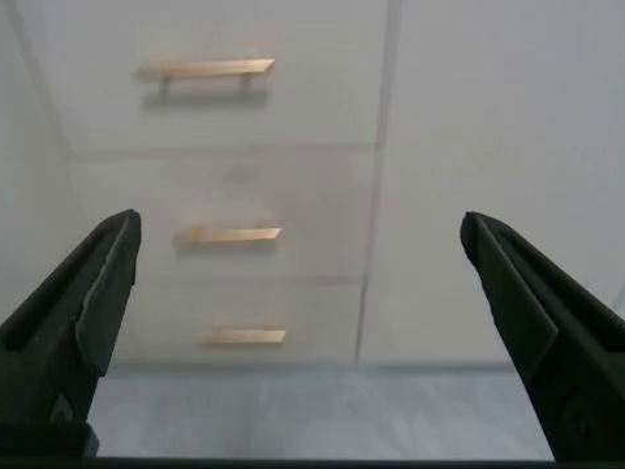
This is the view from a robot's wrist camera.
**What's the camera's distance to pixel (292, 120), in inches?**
Approx. 20.1 in.

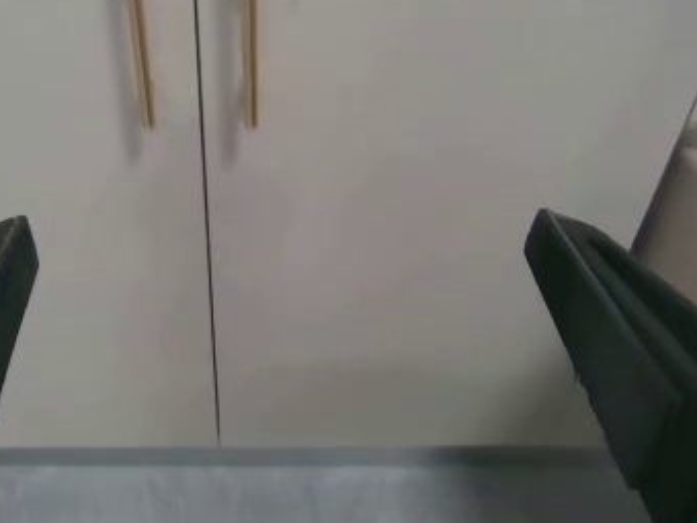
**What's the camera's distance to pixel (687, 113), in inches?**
Approx. 23.3 in.

